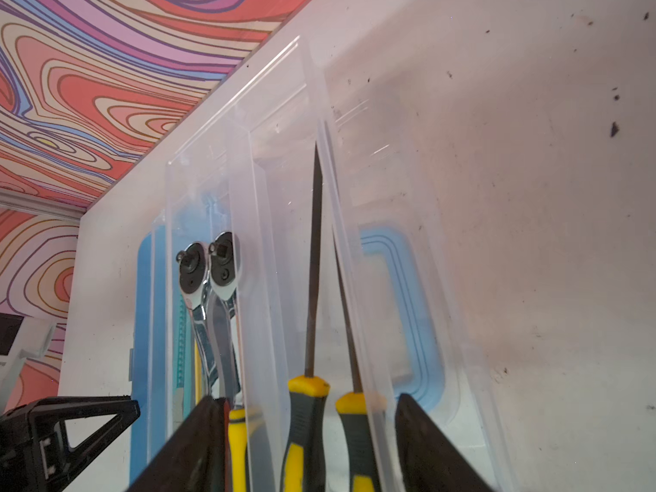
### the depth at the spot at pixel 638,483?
~0.15 meters

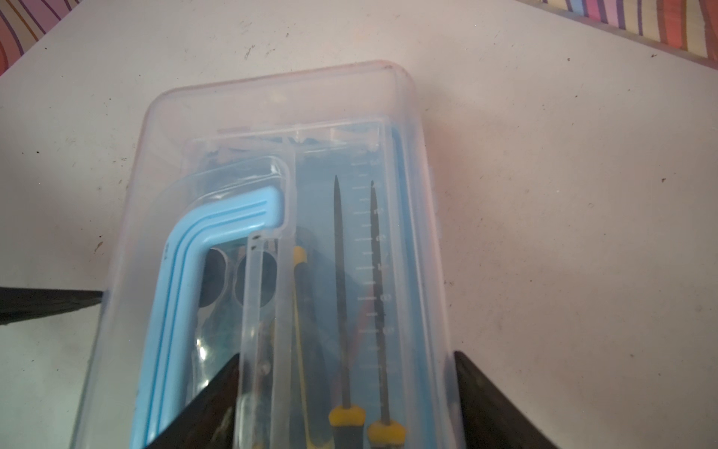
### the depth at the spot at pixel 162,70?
~0.32 meters

